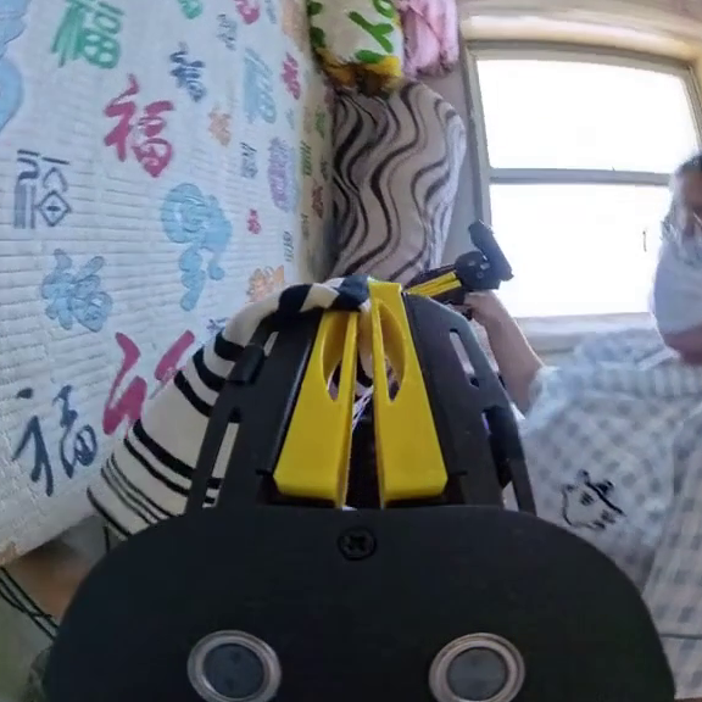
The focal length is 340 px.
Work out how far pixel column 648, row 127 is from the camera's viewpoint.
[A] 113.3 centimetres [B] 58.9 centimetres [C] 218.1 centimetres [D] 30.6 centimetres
[A]
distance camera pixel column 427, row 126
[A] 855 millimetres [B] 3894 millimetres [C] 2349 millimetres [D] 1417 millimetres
[A]
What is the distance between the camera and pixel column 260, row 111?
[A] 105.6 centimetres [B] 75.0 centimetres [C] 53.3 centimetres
[C]
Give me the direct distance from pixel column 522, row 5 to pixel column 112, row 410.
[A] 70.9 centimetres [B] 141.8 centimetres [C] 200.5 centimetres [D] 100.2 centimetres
[C]
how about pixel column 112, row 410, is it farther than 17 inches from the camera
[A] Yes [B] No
[B]
